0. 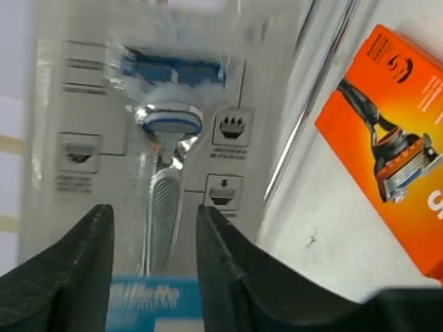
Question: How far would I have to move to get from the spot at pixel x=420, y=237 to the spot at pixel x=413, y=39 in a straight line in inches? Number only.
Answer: 6.4

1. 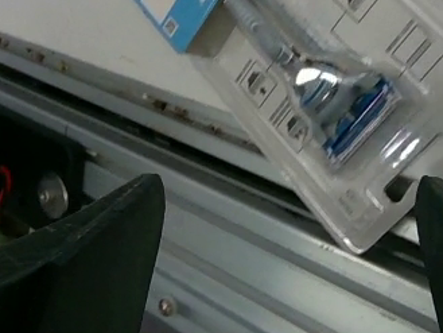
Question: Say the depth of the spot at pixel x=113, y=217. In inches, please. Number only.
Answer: 4.6

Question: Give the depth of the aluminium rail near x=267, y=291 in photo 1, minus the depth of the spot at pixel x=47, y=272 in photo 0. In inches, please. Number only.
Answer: 7.0

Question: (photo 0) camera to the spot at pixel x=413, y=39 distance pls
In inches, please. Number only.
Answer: 15.5

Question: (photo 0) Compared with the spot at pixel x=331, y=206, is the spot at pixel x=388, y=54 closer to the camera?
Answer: Yes.

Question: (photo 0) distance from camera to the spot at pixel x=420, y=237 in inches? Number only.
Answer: 12.7

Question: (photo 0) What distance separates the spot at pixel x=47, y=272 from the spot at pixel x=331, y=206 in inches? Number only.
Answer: 14.6

